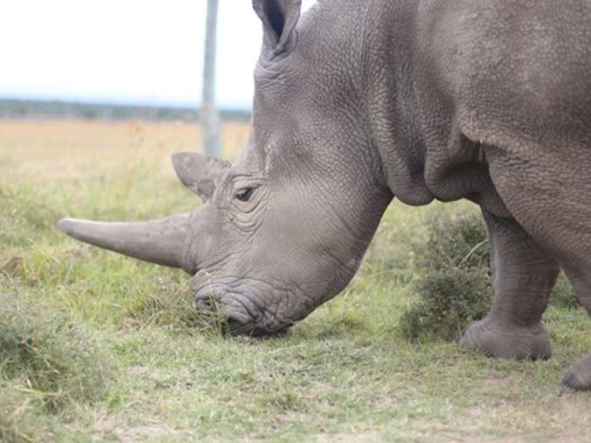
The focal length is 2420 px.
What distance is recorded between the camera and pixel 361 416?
10.1 metres

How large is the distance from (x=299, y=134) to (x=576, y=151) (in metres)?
2.19

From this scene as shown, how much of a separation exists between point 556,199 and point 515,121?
40 centimetres

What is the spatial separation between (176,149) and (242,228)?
15.8m

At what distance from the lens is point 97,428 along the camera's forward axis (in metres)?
9.51

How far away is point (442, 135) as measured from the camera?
11533 mm

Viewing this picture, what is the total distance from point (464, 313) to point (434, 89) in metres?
2.51

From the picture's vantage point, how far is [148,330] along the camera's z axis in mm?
13062

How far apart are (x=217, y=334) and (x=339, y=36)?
5.88 feet

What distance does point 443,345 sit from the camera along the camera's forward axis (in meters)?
13.1

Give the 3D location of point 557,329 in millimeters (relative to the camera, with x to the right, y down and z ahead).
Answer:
(1526, 631, 14135)

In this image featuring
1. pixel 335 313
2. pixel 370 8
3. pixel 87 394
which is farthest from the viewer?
pixel 335 313

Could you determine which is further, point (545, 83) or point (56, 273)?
point (56, 273)

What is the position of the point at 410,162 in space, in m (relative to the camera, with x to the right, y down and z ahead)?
(0.57, -0.30, 12.09)

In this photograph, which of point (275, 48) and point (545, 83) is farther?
point (275, 48)

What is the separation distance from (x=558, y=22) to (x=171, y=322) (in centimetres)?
377

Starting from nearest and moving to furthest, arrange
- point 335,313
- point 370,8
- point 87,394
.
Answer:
1. point 87,394
2. point 370,8
3. point 335,313

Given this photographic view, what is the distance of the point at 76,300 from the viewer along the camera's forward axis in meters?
14.3

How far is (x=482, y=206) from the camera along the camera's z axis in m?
12.5

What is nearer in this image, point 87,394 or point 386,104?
point 87,394

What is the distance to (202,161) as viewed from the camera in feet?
44.0

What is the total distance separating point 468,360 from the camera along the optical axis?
12.4 meters

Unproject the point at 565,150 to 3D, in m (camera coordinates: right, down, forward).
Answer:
(1.17, -0.31, 10.50)
